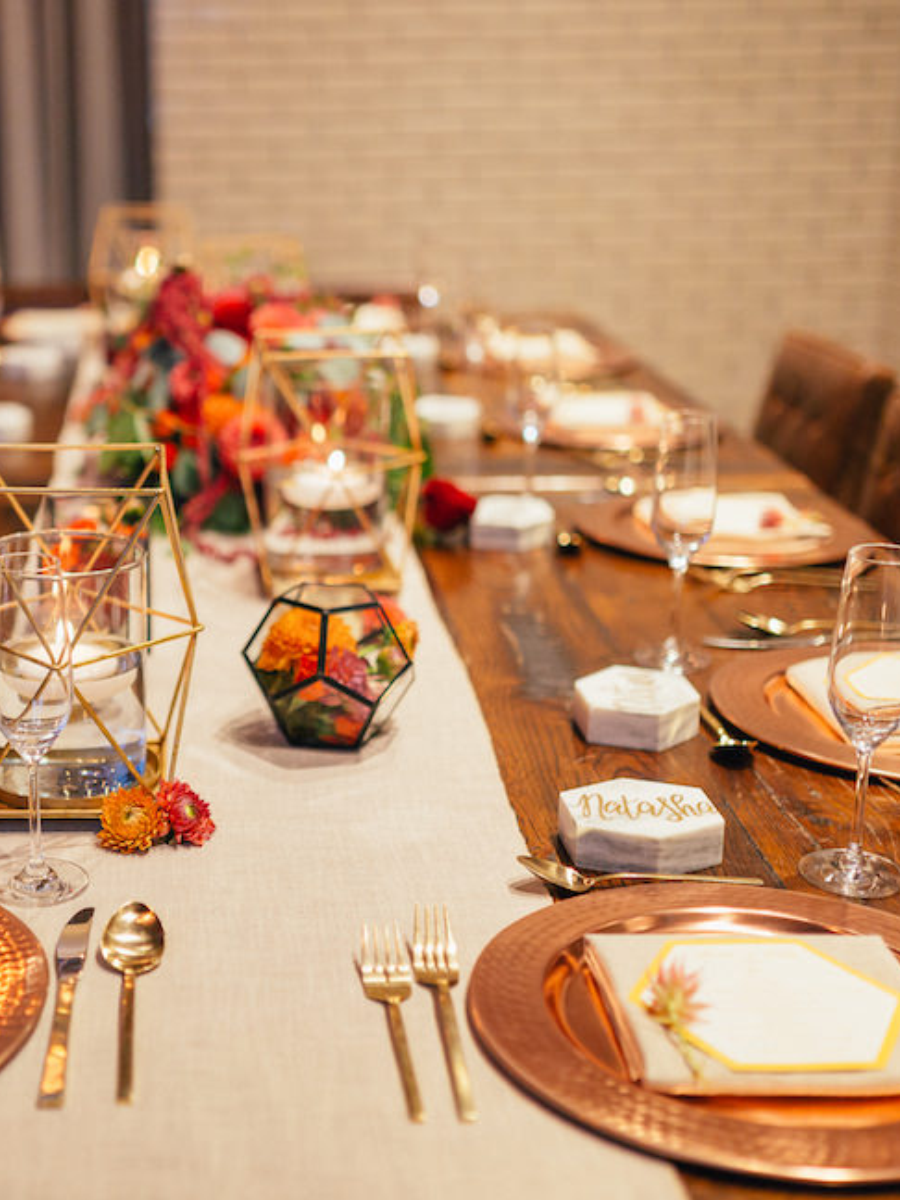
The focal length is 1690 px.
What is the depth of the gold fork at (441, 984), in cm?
106.4
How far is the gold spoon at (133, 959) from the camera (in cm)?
109.4
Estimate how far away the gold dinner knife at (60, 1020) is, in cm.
102.4
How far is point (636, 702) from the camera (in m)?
1.437
